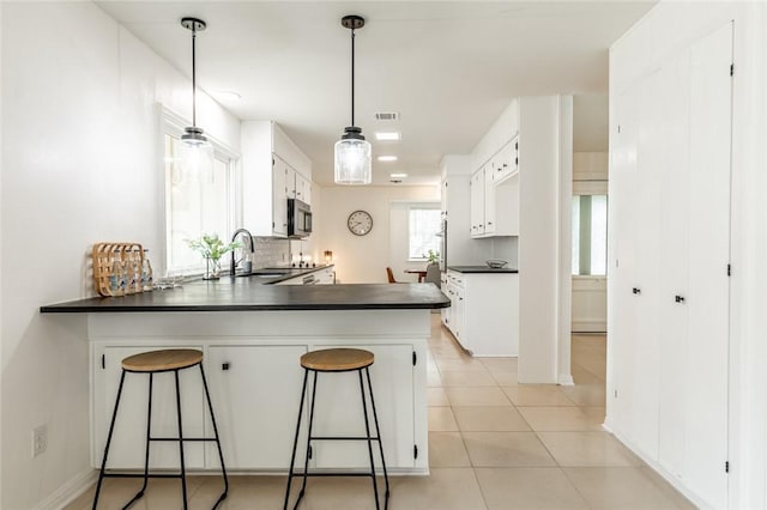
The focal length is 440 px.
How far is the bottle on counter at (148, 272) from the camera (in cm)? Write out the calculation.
Endpoints: (148, 249), (149, 290)
Real size ≈ 25.6 cm
Size in the image = √((149 − 148)² + (290 − 249)²) = 41 px
Distance from the camera = focal length × real size ÷ size in the image = 440 × 25.6 ÷ 41 = 274.7 cm
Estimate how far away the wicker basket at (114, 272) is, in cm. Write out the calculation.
Endpoints: (91, 266), (145, 266)
Real size ≈ 30.2 cm
Size in the image = 145 − 91 = 54 px
Distance from the camera = focal length × real size ÷ size in the image = 440 × 30.2 ÷ 54 = 246.1 cm
